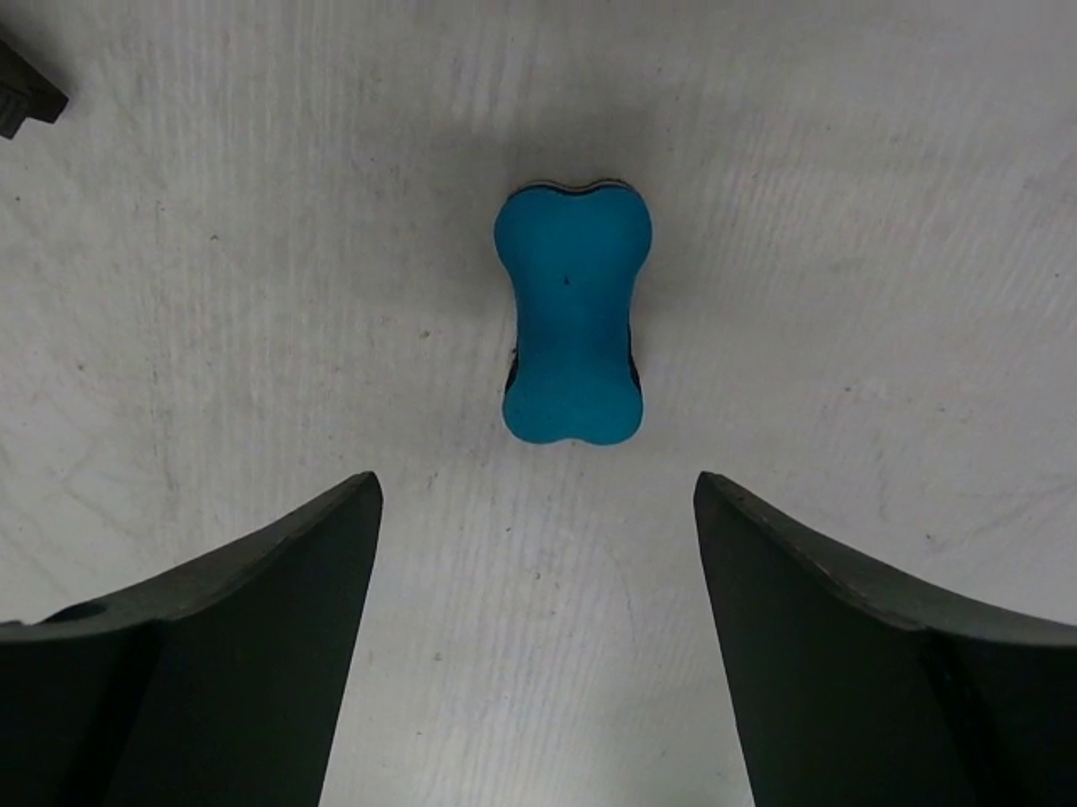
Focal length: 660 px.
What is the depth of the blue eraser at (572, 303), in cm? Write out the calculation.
Real size ≈ 6.8 cm
Edge pixels: (572, 187), (572, 437)
Apparent size = 437 - 187 = 250 px
Distance from the camera = focal length * real size / apparent size = 660 * 6.8 / 250 = 18.0 cm
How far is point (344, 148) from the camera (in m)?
0.178
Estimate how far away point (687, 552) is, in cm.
23.1
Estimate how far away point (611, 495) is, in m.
0.222
